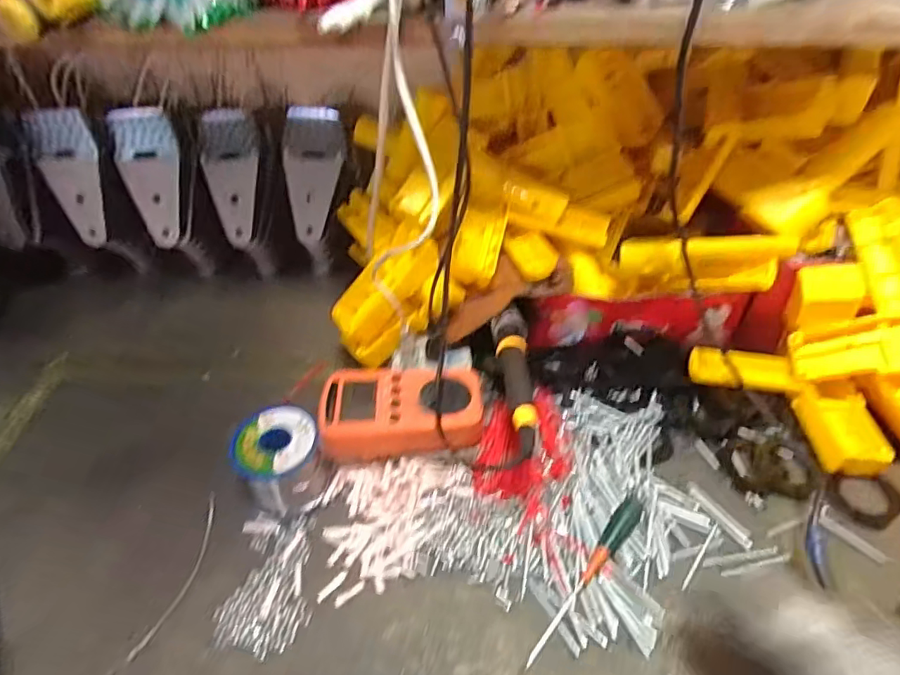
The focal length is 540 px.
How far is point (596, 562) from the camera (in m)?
0.383
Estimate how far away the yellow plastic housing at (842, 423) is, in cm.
46.8
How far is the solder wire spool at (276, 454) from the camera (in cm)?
43.8
